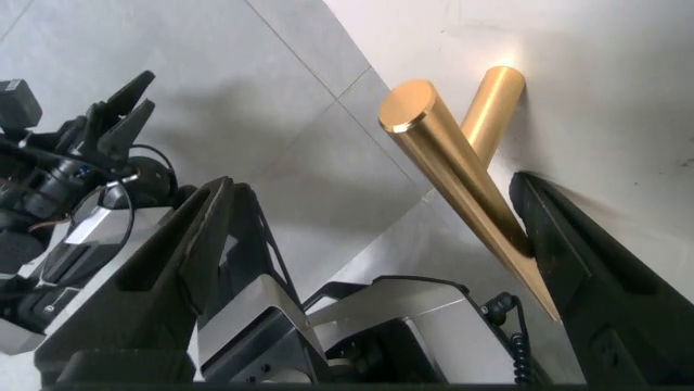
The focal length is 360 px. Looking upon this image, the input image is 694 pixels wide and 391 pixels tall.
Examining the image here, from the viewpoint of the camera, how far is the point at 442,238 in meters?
0.85

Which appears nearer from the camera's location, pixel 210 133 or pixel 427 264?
pixel 210 133

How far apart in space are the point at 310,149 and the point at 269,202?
153mm

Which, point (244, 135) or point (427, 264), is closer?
point (244, 135)

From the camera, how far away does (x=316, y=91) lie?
0.61 meters

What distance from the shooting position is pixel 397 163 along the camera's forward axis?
775 mm

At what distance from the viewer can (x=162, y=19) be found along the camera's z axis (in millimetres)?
487

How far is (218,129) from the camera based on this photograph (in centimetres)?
61.2

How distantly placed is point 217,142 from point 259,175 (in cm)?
10.6

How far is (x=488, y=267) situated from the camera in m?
0.75

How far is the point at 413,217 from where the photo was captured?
0.91 metres

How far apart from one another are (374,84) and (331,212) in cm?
31.1

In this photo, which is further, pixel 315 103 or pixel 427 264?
pixel 427 264

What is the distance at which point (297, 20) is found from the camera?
1.735 ft

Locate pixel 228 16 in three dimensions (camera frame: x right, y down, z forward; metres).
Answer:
(-0.165, -0.250, 0.501)

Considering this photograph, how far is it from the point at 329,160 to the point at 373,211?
0.658 ft

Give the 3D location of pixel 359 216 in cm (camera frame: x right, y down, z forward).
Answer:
(3.5, 5.5, 85.5)

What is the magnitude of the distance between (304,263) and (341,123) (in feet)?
1.34

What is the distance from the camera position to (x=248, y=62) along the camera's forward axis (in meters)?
0.55

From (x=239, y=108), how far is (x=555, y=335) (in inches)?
27.20

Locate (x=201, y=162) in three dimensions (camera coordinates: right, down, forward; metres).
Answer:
(-0.263, -0.057, 0.649)
